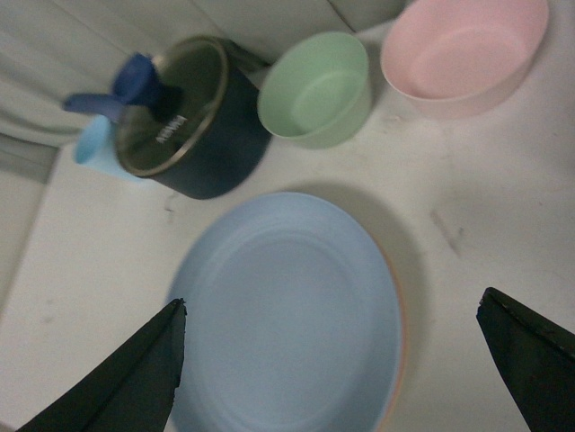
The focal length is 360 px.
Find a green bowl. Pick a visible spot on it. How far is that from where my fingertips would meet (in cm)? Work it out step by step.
Where the fingertips would meet: at (316, 300), depth ≈ 10.0 cm
Green bowl: at (314, 101), depth ≈ 38.4 cm
Forward = object depth − fingertip depth = 38.4 − 10.0 = 28.4 cm
Right of the fingertips ≈ 2.1 cm
Down from the fingertips ≈ -15.0 cm
Total distance = √(forward² + right² + down²) = √(28.4² + 2.1² + (-15.0)²) = 32.2 cm
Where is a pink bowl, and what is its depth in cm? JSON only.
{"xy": [455, 56], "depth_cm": 31.7}
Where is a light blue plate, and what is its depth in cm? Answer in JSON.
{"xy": [284, 283], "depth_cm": 32.4}
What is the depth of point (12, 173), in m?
0.628
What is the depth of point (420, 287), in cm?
27.3
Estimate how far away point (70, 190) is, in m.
0.630
